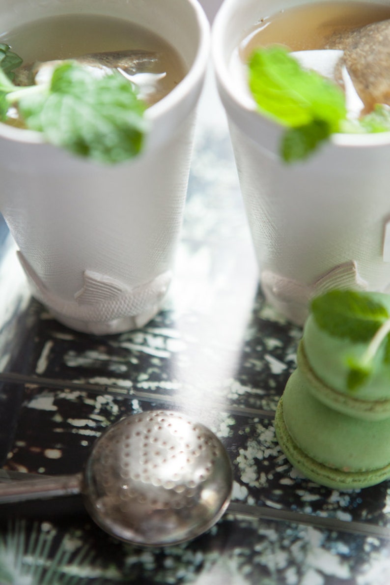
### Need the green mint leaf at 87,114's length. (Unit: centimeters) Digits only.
4.2

